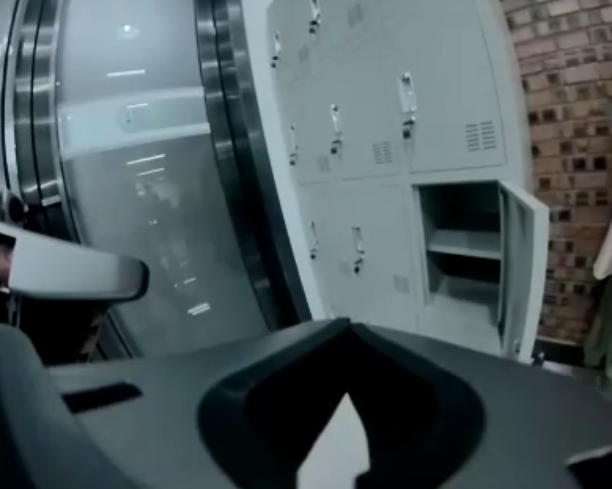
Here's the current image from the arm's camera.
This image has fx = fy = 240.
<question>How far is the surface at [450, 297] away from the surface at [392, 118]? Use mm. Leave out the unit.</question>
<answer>625</answer>
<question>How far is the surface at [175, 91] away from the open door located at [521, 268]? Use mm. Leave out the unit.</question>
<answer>1405</answer>
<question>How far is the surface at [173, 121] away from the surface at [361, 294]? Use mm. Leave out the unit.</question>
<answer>1145</answer>
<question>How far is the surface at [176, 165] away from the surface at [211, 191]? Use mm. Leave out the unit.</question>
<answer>199</answer>
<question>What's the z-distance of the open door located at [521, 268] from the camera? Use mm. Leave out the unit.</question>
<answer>312</answer>
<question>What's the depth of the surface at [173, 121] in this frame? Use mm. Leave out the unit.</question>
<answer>963</answer>
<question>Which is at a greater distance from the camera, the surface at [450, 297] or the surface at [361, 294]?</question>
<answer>surface at [361, 294]</answer>
